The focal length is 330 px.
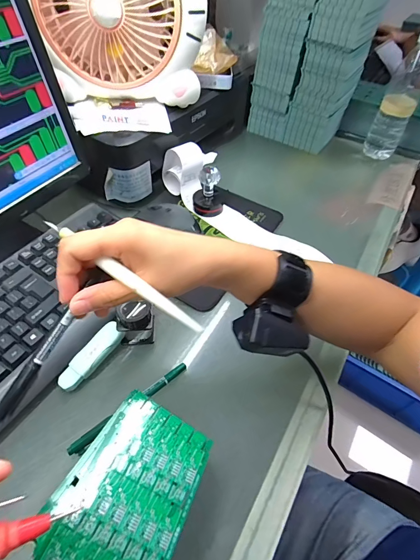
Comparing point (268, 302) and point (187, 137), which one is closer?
point (268, 302)

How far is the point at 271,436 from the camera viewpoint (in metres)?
0.347

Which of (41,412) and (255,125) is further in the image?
(255,125)

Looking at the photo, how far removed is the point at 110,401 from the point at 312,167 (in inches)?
25.01

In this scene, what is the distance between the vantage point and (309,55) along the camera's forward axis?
595 mm

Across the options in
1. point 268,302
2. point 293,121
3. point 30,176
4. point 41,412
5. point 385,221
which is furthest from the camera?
point 293,121

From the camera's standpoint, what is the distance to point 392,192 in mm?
625

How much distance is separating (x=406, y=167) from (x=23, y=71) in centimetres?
67.5

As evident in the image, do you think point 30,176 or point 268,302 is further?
point 30,176

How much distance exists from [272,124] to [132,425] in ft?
2.196

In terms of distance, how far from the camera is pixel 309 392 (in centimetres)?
37.2

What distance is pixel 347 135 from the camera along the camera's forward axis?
73.7 centimetres

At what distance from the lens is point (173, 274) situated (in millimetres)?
246

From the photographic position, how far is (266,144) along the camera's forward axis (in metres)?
0.754

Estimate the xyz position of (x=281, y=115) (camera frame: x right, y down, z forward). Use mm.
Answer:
(154, -354, 693)

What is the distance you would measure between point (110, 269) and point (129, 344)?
180 mm

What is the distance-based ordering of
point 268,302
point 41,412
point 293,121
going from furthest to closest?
point 293,121 → point 41,412 → point 268,302

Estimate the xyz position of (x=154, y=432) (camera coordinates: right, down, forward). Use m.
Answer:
(-0.048, 0.133, 0.288)

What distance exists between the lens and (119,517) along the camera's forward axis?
249 mm

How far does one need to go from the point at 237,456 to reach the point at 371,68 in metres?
1.142

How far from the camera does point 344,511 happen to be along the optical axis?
1.566 ft

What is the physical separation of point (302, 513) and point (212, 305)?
33.6 cm

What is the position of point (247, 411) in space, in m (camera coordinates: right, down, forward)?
(0.041, 0.143, 0.362)
